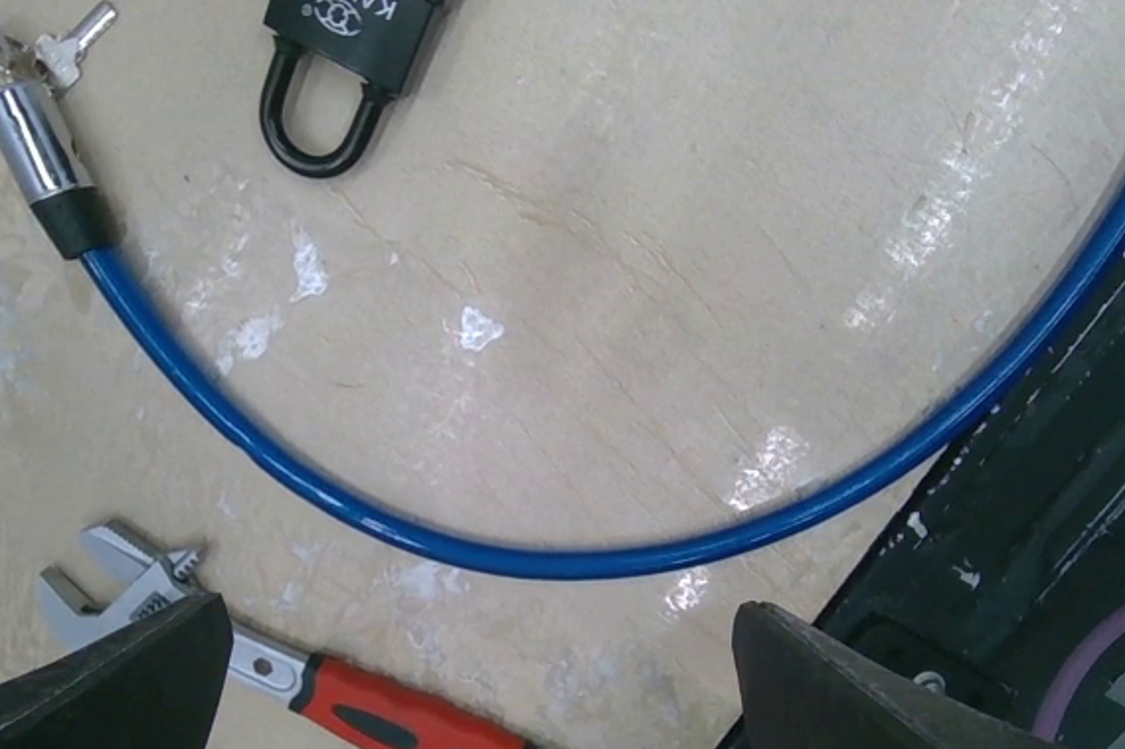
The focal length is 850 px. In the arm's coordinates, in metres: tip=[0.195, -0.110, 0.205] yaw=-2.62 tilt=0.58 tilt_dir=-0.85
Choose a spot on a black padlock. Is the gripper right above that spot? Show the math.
Black padlock: at (343, 74)
Going straight down, the gripper lands at: (563, 406)
Error right in the image ≈ -0.083 m
Error up in the image ≈ 0.121 m
Image right, in the arm's axes = (cos(yaw), sin(yaw)) = (cos(-2.62), sin(-2.62)) = (-0.867, -0.498)
Image up, in the arm's axes = (-sin(yaw), cos(yaw)) = (0.498, -0.867)
Move = error right × image right + error up × image up = -0.083 × (-0.867, -0.498) + 0.121 × (0.498, -0.867) = (0.132, -0.064) m
New position = tip + move = (0.195, -0.110) + (0.132, -0.064) = (0.327, -0.174) m
Distance to move = √(0.132² + (-0.064)²) = 0.147 m
Lined up (within 0.02 m)? 0.147 ≥ 0.02, so no
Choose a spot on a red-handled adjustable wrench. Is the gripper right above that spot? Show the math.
Red-handled adjustable wrench: at (404, 726)
Going straight down, the gripper lands at: (563, 406)
Error right in the image ≈ -0.066 m
Error up in the image ≈ -0.141 m
Image right, in the arm's axes = (cos(yaw), sin(yaw)) = (cos(-2.62), sin(-2.62)) = (-0.867, -0.498)
Image up, in the arm's axes = (-sin(yaw), cos(yaw)) = (0.498, -0.867)
Move = error right × image right + error up × image up = -0.066 × (-0.867, -0.498) + (-0.141) × (0.498, -0.867) = (-0.013, 0.155) m
New position = tip + move = (0.195, -0.110) + (-0.013, 0.155) = (0.182, 0.045) m
Distance to move = √((-0.013)² + 0.155²) = 0.156 m
Lined up (within 0.02 m)? 0.156 ≥ 0.02, so no
